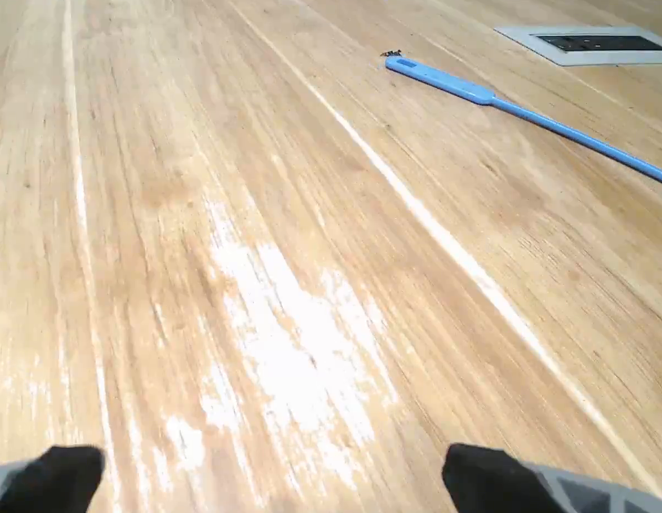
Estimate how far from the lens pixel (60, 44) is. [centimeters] I'd say 54.9 cm.
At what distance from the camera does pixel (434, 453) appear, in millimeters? Maybe 206 mm.
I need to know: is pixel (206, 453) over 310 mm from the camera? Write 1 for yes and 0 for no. 0
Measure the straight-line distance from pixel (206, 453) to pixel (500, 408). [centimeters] It comes to 12.3 cm.
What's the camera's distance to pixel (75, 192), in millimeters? Depth: 331 mm.
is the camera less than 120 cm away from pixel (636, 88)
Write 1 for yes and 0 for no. 1
